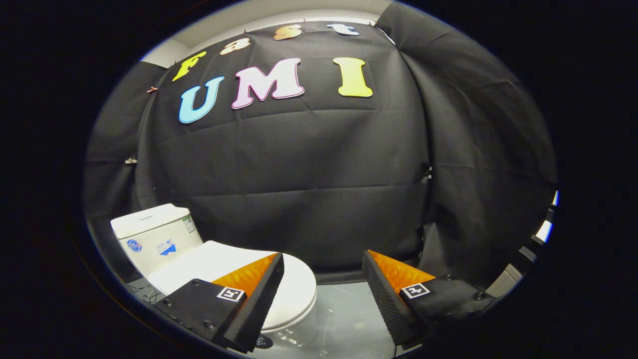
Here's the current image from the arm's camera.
[INFO] depth order pixel [407, 157] vs the closed toilet lid located at [294, 289] - farther: pixel [407, 157]
[INFO] sensor-to-pixel [424, 106] distance (centimeters): 61.9
[INFO] pixel [358, 200] camera distance (centimeters): 69.3
[INFO] distance from camera to pixel [222, 127] (centimeters): 63.2
[INFO] pixel [277, 93] camera distance (centimeters): 61.9
[INFO] estimated depth of pixel [350, 135] (centimeters): 65.8
[INFO] pixel [347, 76] range from camera (centimeters): 61.2
